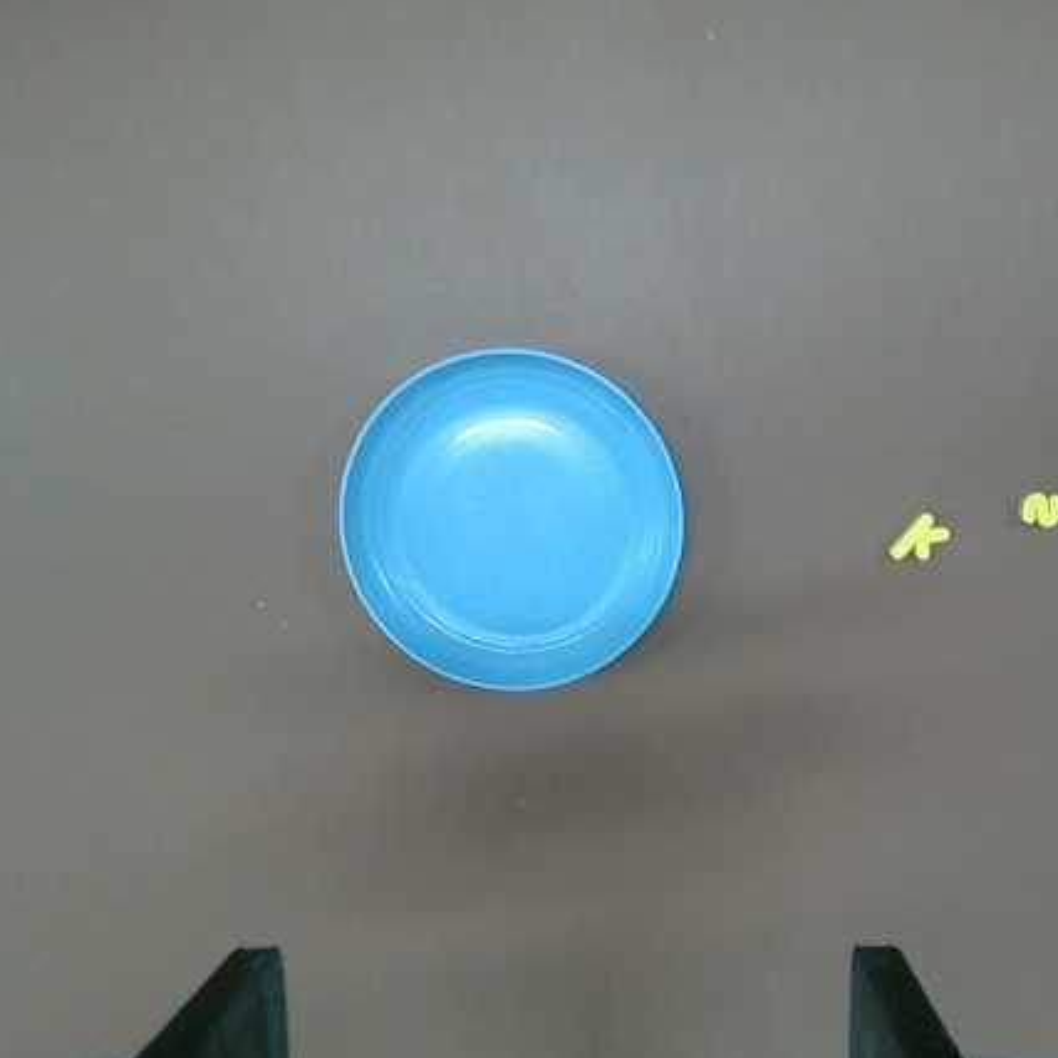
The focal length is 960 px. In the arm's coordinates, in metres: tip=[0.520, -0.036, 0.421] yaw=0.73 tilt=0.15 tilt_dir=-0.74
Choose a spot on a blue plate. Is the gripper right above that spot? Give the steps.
Blue plate: pixel (511, 509)
Where the gripper would land: (604, 545)
Gap right in the image ≈ -0.054 m
Gap up in the image ≈ 0.023 m
Image right, in the arm's axes = (cos(yaw), sin(yaw)) = (cos(0.73), sin(0.73)) = (0.745, 0.667)
Image up, in the arm's axes = (-sin(yaw), cos(yaw)) = (-0.667, 0.745)
Move = gap right · image right + gap up · image up = -0.054 · (0.745, 0.667) + 0.023 · (-0.667, 0.745) = (-0.056, -0.019) m
New position = tip + move = (0.520, -0.036) + (-0.056, -0.019) = (0.464, -0.055) m
Length of the move = √((-0.056)² + (-0.019)²) = 0.059 m
Lined up (within 0.02 m)? 0.059 ≥ 0.02, so no
